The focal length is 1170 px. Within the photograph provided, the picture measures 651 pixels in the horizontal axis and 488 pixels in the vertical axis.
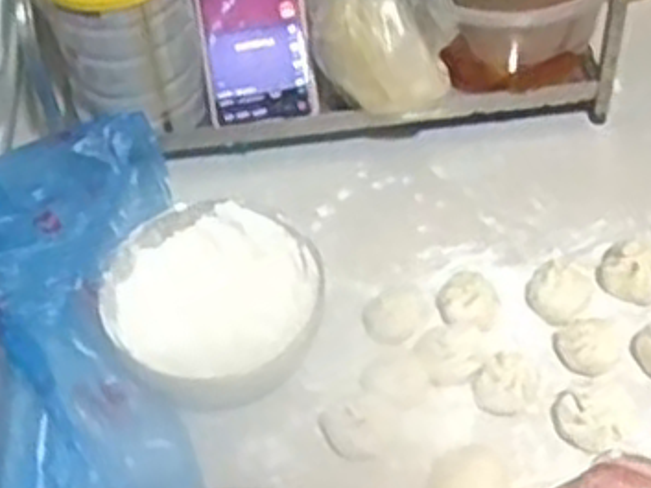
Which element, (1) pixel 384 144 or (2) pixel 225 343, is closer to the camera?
(2) pixel 225 343

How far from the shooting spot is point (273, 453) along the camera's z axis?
71.2 centimetres

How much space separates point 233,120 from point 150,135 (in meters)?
0.077

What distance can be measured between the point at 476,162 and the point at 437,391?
214 mm

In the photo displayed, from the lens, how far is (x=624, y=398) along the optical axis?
0.720 meters

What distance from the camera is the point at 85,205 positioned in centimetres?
77.8

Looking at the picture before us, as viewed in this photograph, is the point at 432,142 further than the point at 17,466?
Yes

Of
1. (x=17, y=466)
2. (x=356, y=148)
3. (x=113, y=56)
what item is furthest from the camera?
(x=356, y=148)

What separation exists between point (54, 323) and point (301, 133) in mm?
238

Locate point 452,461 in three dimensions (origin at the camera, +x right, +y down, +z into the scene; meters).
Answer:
(0.074, 0.127, 0.683)

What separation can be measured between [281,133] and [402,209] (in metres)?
0.110

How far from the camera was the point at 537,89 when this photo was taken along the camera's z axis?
0.865 m

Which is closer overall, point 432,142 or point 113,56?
point 113,56

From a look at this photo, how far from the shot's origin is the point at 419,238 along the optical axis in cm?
82.5

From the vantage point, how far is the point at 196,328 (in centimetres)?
72.4

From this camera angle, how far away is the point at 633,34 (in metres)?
0.944

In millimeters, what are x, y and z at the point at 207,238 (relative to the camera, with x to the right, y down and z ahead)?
(-77, -4, 761)

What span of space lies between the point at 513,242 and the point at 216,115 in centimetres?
23.7

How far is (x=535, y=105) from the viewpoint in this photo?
864 mm

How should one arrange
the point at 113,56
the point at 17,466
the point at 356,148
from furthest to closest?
the point at 356,148, the point at 113,56, the point at 17,466

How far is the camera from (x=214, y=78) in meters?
0.875

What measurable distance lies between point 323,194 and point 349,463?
9.00 inches

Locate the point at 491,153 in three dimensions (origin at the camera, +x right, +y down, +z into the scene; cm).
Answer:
(12.5, -6.8, 88.3)
